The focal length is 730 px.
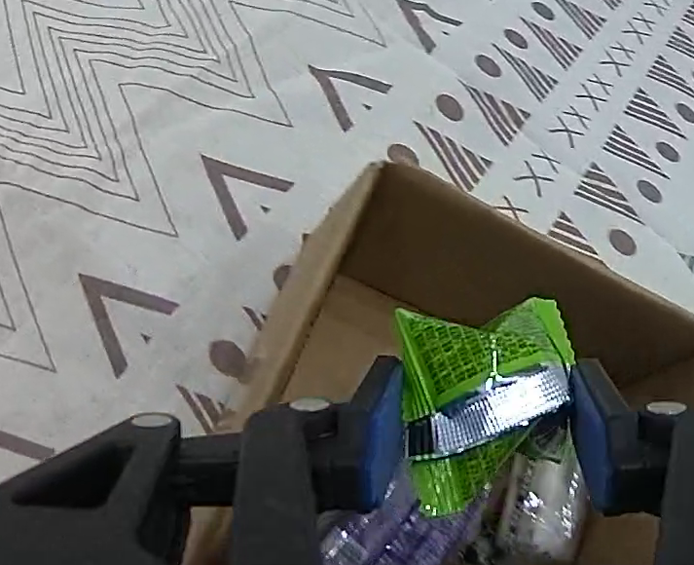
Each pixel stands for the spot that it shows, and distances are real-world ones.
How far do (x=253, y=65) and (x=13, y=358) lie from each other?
0.189 metres

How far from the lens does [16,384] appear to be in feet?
0.905

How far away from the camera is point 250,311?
310mm

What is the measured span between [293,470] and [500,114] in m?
0.339

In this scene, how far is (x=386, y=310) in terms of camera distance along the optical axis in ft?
1.038

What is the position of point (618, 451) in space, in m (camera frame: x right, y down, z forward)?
(0.039, 0.026, 0.100)

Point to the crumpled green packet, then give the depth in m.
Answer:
[478, 361], 0.146 m

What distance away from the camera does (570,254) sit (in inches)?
9.49

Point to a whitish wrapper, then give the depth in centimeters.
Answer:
(546, 504), 25.1 centimeters

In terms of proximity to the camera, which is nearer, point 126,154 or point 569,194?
point 126,154

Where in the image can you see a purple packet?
(380, 538)

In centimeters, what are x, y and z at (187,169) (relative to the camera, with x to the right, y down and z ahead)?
(-7.5, -5.0, 33.0)

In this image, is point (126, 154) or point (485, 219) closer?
point (485, 219)

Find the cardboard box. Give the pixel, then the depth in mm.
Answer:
(496, 255), 260 mm

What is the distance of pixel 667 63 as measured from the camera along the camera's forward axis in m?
0.457

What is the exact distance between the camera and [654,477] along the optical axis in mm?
97

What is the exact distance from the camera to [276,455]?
9.2cm

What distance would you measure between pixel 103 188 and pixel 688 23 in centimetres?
43.3

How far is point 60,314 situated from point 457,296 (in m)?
0.167

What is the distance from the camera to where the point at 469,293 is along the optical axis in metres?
0.290

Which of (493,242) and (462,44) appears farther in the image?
(462,44)
